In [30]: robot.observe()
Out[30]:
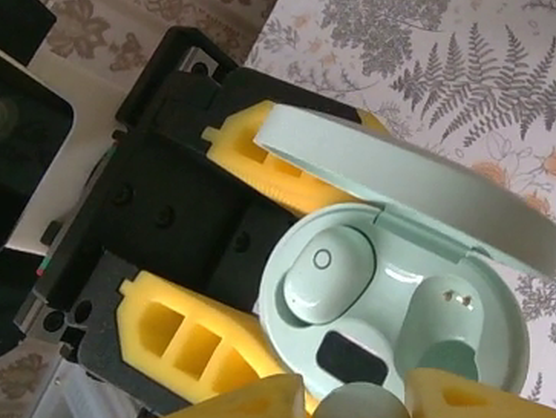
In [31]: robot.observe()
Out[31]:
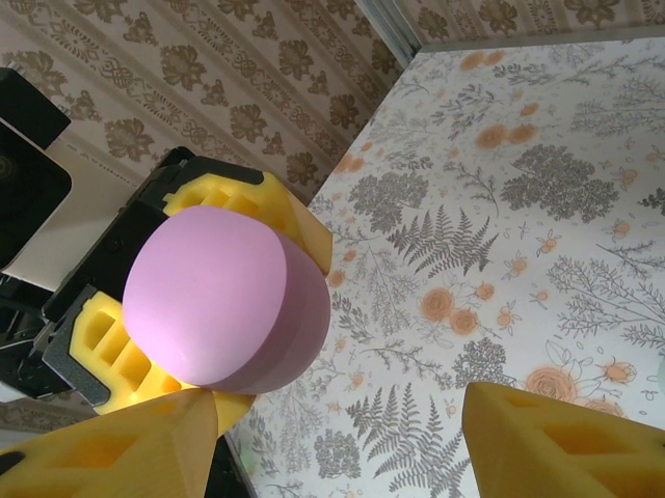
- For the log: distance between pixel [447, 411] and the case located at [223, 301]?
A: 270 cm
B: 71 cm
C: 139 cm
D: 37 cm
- D
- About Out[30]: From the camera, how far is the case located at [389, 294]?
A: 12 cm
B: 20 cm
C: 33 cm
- A
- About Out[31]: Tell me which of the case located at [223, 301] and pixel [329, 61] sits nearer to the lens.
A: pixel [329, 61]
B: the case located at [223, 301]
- B
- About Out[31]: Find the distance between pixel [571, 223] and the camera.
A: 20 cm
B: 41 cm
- B
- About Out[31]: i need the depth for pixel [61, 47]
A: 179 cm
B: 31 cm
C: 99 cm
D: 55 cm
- D
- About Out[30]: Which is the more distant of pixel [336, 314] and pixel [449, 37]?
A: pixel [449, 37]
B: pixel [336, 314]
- A
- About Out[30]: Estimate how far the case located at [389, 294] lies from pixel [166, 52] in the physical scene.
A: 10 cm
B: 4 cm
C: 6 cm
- A
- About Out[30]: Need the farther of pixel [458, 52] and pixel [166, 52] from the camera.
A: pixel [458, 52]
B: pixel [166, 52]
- A
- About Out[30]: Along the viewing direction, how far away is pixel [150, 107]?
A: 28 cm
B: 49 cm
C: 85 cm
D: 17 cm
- D
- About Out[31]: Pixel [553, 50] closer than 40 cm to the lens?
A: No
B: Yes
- A
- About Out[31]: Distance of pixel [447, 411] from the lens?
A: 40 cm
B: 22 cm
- A
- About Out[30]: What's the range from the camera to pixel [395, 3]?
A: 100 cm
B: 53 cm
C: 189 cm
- B
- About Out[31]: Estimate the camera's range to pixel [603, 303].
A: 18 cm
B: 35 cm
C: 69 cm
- B
